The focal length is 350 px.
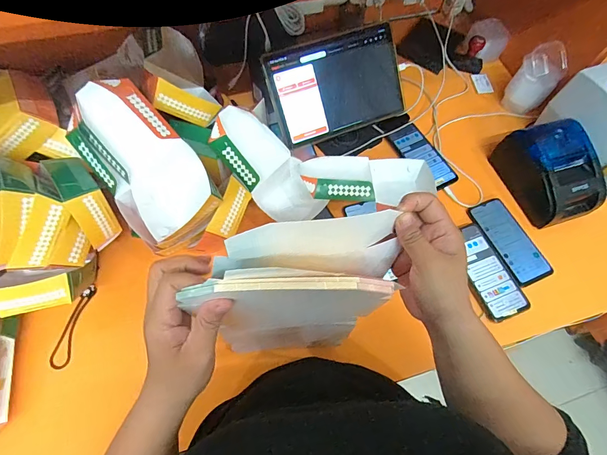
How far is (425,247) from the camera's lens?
31.6 centimetres

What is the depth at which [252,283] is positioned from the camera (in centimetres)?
26.6

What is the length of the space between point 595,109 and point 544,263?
295 millimetres

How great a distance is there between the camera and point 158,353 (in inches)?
11.37

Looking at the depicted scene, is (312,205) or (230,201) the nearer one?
(230,201)

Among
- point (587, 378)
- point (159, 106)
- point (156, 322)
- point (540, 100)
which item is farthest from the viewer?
point (587, 378)

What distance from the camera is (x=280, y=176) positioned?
26.48 inches

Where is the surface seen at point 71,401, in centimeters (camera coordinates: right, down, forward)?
(-34.7, 26.0, 52.4)

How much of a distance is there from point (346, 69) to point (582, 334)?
1.32 metres

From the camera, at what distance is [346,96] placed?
0.66m

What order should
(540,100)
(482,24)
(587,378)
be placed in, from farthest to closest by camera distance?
(587,378), (482,24), (540,100)

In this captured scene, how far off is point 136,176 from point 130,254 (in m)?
0.16

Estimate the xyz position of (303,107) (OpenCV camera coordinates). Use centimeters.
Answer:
(0.0, -22.0, 64.0)

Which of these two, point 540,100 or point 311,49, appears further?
point 540,100

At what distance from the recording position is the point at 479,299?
1.944 feet

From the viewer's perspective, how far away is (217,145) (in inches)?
22.55

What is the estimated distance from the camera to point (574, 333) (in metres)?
1.29

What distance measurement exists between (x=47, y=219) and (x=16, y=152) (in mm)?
155

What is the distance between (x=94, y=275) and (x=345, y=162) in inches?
18.67

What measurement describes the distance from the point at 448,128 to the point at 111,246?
2.338 ft

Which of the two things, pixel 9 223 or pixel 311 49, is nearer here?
pixel 9 223

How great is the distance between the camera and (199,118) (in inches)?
22.77

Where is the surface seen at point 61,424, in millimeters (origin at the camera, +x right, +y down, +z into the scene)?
(-354, 288, 512)
